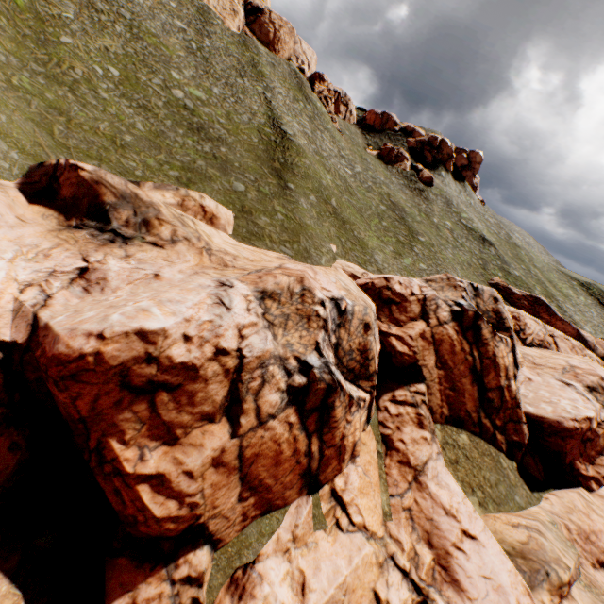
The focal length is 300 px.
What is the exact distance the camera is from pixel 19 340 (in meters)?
9.70

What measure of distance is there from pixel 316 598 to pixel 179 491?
630 centimetres

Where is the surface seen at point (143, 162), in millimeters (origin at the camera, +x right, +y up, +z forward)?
(-12080, 10638, 23078)

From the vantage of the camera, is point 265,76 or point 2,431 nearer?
point 2,431

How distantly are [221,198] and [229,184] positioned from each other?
252cm

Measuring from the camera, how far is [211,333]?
10367 millimetres

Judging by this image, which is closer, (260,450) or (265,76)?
(260,450)

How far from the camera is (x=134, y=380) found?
29.3ft

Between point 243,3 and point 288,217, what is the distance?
164ft

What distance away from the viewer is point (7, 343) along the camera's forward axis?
9.58 m

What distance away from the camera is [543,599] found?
13.6 m

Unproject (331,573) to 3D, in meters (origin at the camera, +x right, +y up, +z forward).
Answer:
(1.13, -10.30, 11.47)

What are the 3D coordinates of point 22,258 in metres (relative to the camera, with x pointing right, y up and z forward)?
(-10.94, 1.72, 11.80)

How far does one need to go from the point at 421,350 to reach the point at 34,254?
2149cm

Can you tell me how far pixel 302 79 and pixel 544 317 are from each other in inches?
2183

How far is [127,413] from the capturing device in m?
9.17

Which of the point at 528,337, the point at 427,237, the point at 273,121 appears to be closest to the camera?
the point at 528,337

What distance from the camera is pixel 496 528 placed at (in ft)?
54.1

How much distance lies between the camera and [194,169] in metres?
26.0

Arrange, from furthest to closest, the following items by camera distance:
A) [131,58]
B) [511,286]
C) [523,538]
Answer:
[511,286] > [131,58] > [523,538]

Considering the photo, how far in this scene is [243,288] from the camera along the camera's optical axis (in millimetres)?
13078

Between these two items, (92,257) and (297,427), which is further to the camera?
(92,257)

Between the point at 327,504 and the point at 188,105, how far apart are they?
3609cm
